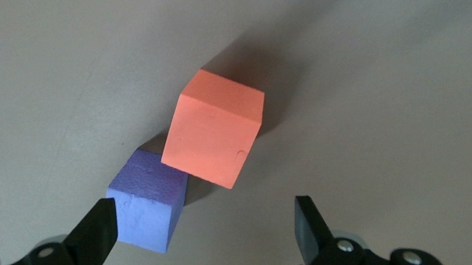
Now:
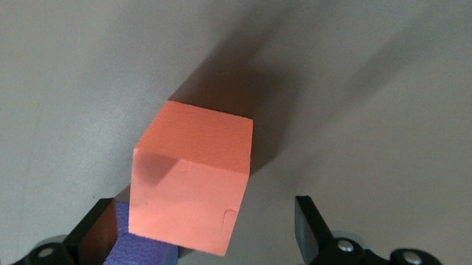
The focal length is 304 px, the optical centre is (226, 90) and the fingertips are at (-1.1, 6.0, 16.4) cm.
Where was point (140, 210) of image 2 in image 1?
[174, 144]
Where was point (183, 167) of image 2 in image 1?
[213, 112]
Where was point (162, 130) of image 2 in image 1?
[198, 87]
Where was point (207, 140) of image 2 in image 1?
[230, 99]
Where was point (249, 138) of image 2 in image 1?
[261, 103]
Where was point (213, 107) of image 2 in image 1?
[234, 79]
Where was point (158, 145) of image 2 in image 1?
[196, 95]
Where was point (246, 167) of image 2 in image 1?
[259, 120]
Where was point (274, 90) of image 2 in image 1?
[284, 71]
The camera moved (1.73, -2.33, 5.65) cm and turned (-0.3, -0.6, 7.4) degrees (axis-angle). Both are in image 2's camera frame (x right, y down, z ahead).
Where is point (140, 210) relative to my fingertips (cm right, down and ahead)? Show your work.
In image 1: (174, 144)
Lens distortion: small
With the camera's turn undone = (174, 144) rotated by (0.3, 0.6, -7.4) degrees = (185, 148)
Shift in y = 148 - 210 = -62 px
Pixels from centre = 148 - 90 = 58 px
Depth = (focal length * move down - pixels from centre * move ahead) / shift = (304 * (-2.33) - 58 * 5.65) / (-62) = (-708.32 - 327.7) / (-62) = -1036.02 / (-62) = 16.7 cm
Right of the camera = (x - centre x) * depth / focal length = (140 - 226) * 16.7 / 304 = -4.7 cm
Down from the camera = (y - centre y) * depth / focal length = (210 - 90) * 16.7 / 304 = 6.6 cm
From the fingertips = (right, down, depth) - fingertips = (-4.7, 6.6, 16.7) - (-1.1, 6.0, 16.4) = (-3.6, 0.6, 0.3) cm
Between the fingers? maybe
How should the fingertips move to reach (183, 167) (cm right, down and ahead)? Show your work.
In image 1: (213, 112)
Lens distortion: small
With the camera's turn undone = (213, 112) rotated by (0.3, 0.6, -7.4) degrees = (219, 112)
Shift in y = 112 - 167 = -55 px
Pixels from centre = 112 - 90 = 22 px
Depth = (focal length * move down - pixels from centre * move ahead) / shift = (304 * (-2.33) - 22 * 5.65) / (-55) = (-708.32 - 124.3) / (-55) = -832.62 / (-55) = 15.1 cm
Right of the camera = (x - centre x) * depth / focal length = (183 - 226) * 15.1 / 304 = -2.1 cm
Down from the camera = (y - centre y) * depth / focal length = (167 - 90) * 15.1 / 304 = 3.8 cm
From the fingertips = (right, down, depth) - fingertips = (-2.1, 3.8, 15.1) - (-1.1, 6.0, 16.4) = (-1.0, -2.2, -1.3) cm
Between the fingers? no
